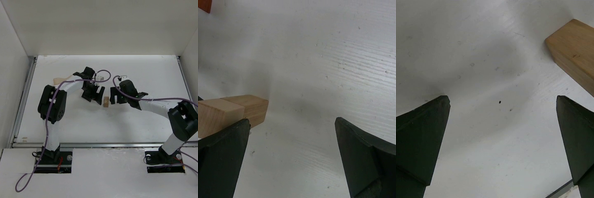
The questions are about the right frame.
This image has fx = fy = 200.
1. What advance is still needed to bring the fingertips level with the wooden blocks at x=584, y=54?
0.7cm
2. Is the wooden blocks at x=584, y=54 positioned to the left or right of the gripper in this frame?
Right
